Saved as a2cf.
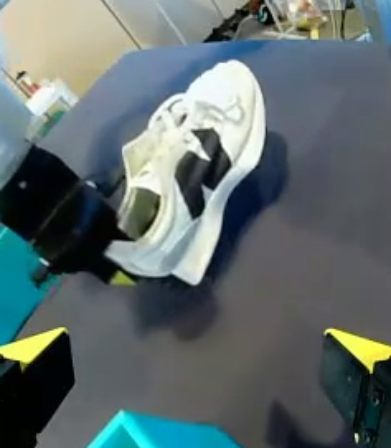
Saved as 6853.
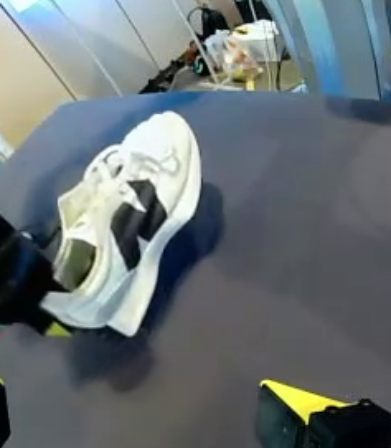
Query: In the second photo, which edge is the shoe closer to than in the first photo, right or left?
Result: left
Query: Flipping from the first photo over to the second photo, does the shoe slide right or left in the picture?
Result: left
